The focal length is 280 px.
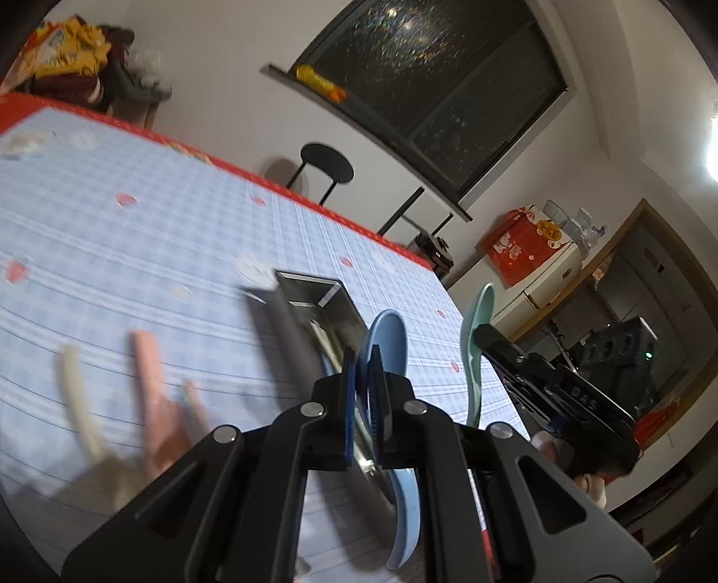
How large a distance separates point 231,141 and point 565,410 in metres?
1.31

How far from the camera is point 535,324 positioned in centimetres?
192.3

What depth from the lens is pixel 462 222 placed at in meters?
1.84

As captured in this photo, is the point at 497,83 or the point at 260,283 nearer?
the point at 260,283

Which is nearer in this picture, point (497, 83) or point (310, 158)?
point (310, 158)

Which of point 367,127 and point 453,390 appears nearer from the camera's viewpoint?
point 453,390

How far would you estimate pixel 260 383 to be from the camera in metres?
0.21

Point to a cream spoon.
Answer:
(78, 394)

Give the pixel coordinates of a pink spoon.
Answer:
[151,381]

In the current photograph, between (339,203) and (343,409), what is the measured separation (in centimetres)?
144.5

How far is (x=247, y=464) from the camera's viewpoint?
0.06m

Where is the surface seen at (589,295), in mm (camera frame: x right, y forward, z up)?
(3212, 2860, -105)

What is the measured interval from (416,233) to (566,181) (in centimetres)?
156.4

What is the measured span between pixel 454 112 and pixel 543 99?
85.3cm

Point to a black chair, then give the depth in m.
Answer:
(325, 169), 1.065 m

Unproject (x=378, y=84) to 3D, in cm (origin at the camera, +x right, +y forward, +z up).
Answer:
(9.5, 109.8, 101.1)

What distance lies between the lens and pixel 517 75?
1158 mm

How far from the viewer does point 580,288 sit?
1.80 meters

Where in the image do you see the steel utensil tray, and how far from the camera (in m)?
(313, 298), 0.328 m

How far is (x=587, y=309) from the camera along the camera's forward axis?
9.389ft

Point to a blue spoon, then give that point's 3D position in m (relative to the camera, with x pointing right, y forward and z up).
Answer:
[388,341], at (0.015, 0.138, -0.027)

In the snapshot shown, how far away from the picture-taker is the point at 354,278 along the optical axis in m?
0.46

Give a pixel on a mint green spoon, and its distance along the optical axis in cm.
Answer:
[479, 314], 18.6 cm
